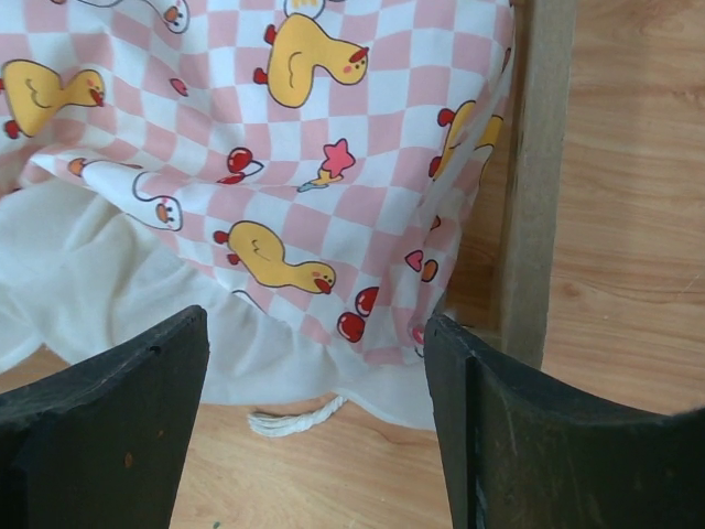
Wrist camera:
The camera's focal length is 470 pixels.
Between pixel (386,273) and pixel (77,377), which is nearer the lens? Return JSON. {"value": "pixel (77,377)"}
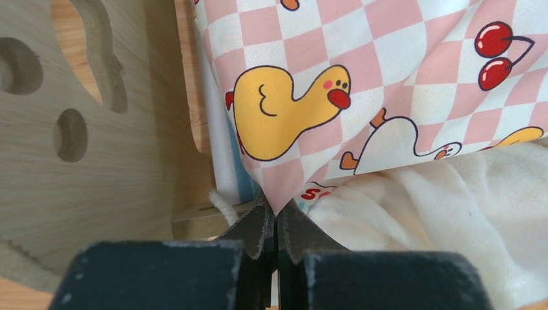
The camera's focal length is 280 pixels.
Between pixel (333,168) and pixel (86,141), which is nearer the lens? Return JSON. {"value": "pixel (86,141)"}
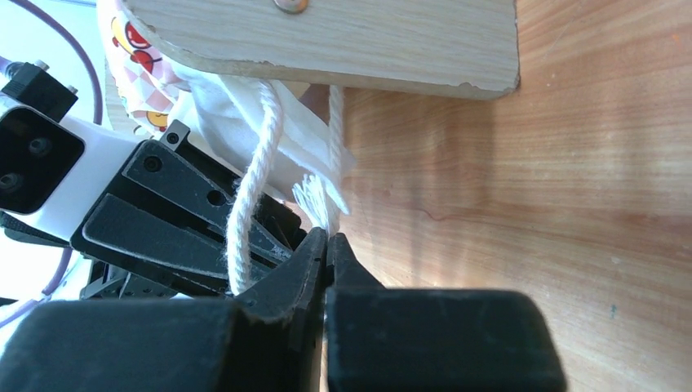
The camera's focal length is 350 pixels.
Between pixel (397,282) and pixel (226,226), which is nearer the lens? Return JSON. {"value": "pixel (226,226)"}
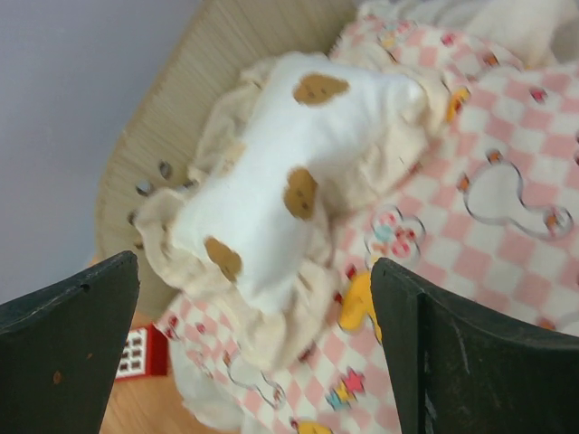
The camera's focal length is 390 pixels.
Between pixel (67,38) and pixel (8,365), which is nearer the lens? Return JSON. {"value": "pixel (8,365)"}
